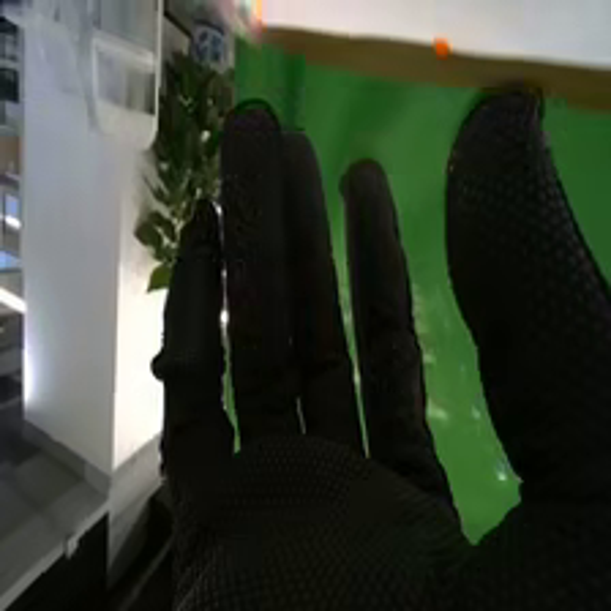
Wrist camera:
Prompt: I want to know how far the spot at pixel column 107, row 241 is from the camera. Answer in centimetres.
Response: 256.0 centimetres

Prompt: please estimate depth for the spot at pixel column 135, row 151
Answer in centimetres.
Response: 255.4 centimetres

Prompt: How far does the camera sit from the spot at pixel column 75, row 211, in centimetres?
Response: 260.8 centimetres

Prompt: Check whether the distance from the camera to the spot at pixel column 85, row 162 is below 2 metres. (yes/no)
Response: no

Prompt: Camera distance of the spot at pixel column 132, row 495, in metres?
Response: 2.729 metres

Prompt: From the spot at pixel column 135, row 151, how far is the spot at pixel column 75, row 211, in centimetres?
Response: 61.3 centimetres

